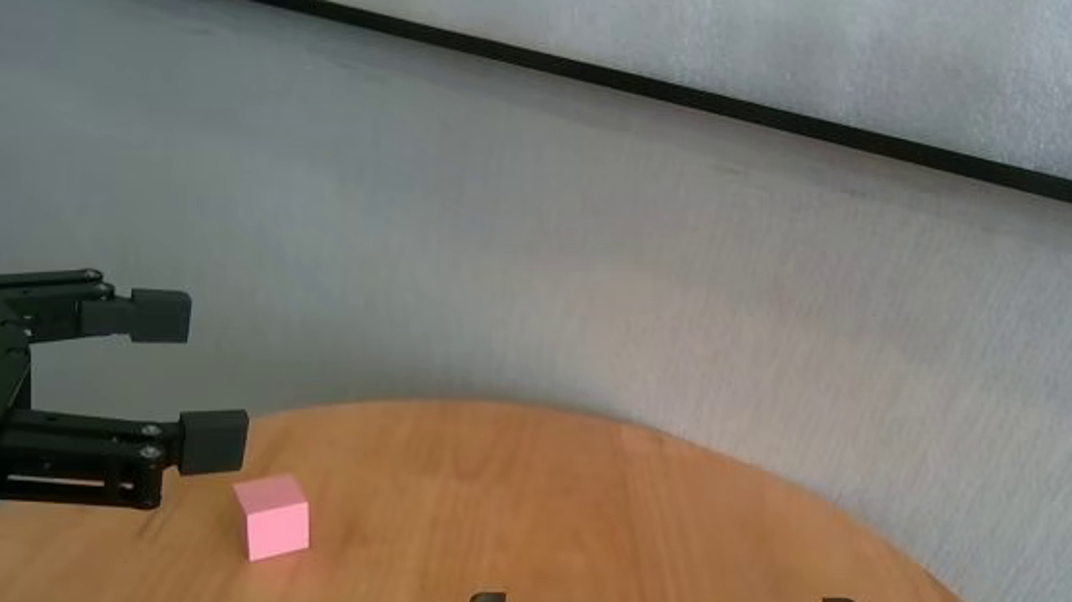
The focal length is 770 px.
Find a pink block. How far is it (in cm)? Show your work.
Location: (273, 504)
Edge pixels: (267, 479), (283, 553)
Size in the image = √((283 - 267)² + (553 - 479)²) = 76 px
True size ≈ 4.0 cm
Distance from the camera = focal length · true size / size in the image = 770 · 4.0 / 76 = 40.5 cm
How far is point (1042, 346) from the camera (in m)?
0.466
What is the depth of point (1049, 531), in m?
0.505
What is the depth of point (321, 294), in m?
0.704
